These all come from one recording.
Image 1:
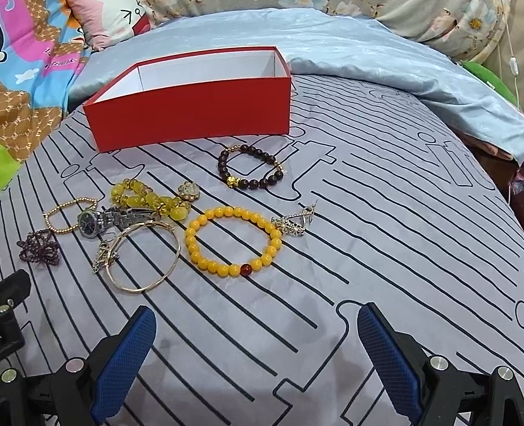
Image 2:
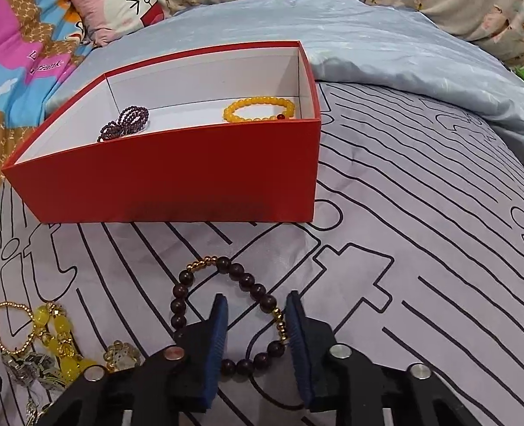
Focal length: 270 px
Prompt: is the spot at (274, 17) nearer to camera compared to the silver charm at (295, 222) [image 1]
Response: no

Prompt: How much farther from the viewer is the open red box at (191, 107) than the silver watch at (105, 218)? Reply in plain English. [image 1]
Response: Approximately 2.2 inches.

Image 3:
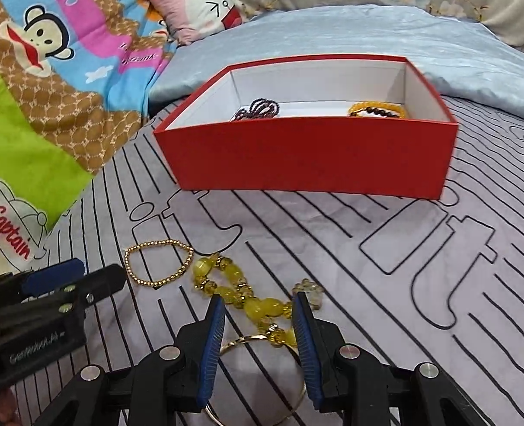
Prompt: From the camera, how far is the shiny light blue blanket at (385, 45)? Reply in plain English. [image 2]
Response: Maybe 13.3 inches.

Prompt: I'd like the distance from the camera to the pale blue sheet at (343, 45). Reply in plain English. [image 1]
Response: Maybe 21.1 inches.

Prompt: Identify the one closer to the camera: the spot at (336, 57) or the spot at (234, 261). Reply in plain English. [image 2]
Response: It's the spot at (234, 261).

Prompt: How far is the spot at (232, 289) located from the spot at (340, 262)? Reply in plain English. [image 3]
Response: ~2.7 inches

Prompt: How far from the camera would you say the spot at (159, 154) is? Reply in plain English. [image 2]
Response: It's 4.7 inches away.

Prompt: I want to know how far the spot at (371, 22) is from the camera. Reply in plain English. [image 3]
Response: 24.3 inches, roughly.

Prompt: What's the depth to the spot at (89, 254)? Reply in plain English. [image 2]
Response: I'd estimate 5.9 inches.

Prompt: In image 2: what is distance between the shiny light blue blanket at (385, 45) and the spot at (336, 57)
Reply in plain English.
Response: roughly 6.0 inches

